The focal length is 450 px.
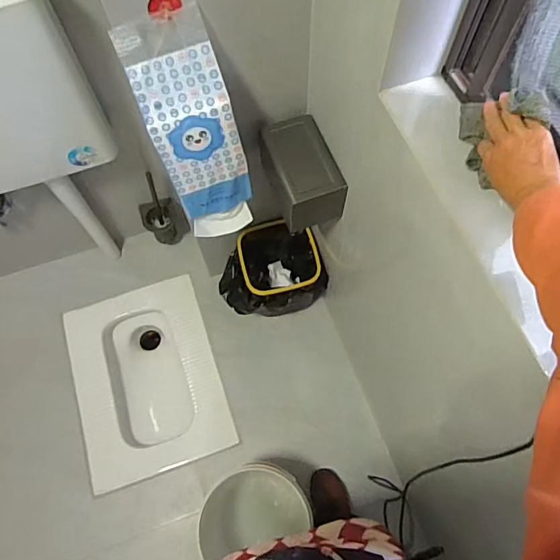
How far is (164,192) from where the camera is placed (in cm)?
147.0

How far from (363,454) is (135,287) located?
991mm

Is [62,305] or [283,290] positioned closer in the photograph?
[283,290]

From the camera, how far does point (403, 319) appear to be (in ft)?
4.735

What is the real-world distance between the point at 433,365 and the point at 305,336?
0.410 m

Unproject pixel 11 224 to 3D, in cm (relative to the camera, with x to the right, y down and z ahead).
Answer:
(-89.3, -18.4, 151.0)

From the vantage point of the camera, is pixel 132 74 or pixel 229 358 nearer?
pixel 132 74

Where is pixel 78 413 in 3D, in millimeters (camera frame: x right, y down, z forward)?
(-652, 433, 1469)

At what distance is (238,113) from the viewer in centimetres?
96.8

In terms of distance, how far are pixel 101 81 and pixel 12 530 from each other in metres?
1.294

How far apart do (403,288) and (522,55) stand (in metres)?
0.960

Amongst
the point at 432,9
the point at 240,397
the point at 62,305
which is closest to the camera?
the point at 432,9

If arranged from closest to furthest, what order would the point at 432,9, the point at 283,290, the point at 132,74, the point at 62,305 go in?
the point at 432,9
the point at 132,74
the point at 283,290
the point at 62,305

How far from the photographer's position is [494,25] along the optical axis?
56.6 cm

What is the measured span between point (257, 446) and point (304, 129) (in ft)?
3.132

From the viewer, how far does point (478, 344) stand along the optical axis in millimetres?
1333

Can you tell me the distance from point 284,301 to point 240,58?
0.718 metres

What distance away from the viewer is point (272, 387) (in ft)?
4.851

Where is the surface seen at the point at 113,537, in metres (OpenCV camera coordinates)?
(-0.482, 0.744, 1.314)

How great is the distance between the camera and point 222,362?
5.024 ft

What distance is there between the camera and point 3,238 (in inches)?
60.40

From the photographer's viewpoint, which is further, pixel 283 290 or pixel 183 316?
pixel 183 316

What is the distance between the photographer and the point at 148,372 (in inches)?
64.50
